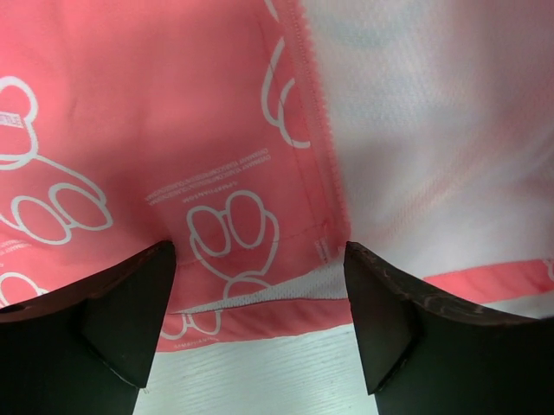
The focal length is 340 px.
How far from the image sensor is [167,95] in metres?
0.12

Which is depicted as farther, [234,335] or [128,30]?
[234,335]

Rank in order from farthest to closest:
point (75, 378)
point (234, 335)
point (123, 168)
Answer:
point (234, 335) → point (123, 168) → point (75, 378)

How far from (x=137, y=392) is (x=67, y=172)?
0.269 feet

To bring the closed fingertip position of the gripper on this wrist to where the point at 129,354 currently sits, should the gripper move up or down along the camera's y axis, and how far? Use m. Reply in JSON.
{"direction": "down", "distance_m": 0.027}

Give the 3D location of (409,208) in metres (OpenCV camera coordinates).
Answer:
(0.063, -0.001, 0.153)

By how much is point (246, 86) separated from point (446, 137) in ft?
0.28

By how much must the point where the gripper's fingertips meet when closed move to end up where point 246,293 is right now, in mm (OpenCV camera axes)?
(-6, 23, 15)

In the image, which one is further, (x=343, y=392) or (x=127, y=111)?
(x=343, y=392)

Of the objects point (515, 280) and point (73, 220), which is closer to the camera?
point (73, 220)

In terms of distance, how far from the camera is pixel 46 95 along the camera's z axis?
0.11 m

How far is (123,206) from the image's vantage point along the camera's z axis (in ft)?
0.44

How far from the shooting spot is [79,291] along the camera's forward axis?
0.292ft

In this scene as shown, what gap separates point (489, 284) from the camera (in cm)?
18.4

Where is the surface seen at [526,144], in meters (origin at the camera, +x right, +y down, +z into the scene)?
(0.109, -0.028, 0.143)

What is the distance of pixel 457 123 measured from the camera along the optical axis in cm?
13.5

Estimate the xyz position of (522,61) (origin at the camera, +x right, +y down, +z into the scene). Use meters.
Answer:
(0.094, -0.056, 0.125)

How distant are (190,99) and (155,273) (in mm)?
64

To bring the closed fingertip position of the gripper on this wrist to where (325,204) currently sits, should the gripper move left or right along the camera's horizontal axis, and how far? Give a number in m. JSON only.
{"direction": "right", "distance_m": 0.029}

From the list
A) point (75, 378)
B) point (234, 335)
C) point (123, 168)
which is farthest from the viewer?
point (234, 335)

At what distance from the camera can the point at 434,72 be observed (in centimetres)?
12.4

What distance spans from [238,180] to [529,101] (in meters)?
0.12

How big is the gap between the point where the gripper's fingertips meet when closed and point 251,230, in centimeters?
1.0

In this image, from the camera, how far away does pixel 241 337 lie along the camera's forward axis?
0.595ft

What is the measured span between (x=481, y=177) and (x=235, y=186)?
0.11 metres

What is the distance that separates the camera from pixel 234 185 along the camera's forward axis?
0.14 metres

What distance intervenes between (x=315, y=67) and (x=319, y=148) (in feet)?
0.10
